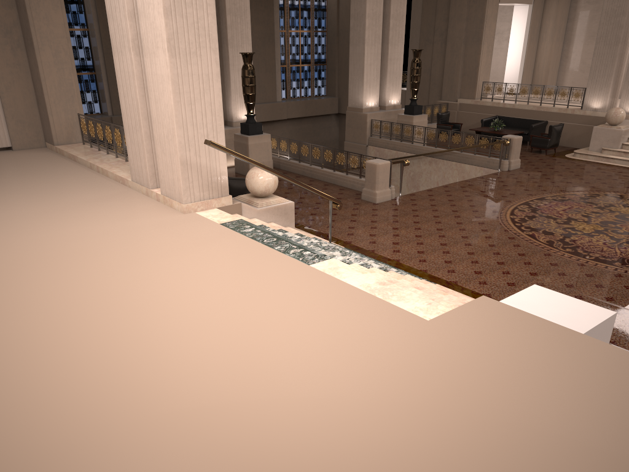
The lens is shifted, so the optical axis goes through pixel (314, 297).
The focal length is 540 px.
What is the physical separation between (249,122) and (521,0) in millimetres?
13424

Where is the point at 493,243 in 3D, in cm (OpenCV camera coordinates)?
(296, -90, 896)

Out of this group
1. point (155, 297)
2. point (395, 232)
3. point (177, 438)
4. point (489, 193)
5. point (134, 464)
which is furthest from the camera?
point (489, 193)

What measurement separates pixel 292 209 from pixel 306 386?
5121mm

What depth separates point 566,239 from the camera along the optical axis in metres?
9.17

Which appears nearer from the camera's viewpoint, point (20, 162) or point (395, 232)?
point (395, 232)

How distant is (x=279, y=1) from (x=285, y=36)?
4.32 feet

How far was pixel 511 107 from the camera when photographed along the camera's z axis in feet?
59.6

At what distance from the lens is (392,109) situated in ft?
58.7

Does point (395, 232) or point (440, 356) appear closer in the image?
point (440, 356)

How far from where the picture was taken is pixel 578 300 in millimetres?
5148

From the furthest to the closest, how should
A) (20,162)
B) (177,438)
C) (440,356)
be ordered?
(20,162), (440,356), (177,438)

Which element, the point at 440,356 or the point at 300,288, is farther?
the point at 300,288

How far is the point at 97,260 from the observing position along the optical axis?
568cm

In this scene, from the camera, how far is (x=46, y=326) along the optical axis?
438 centimetres

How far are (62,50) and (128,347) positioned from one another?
9.18m

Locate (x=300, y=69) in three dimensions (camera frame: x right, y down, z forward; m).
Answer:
(-0.61, -10.03, 23.72)

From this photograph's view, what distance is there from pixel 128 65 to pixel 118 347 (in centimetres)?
488

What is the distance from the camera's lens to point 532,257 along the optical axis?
8.40 meters

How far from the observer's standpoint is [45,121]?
11.2 metres

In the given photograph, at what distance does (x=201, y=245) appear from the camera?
6.10m

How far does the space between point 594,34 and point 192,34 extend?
65.9ft

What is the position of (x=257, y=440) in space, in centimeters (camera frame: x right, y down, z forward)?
(-33, 82, 313)
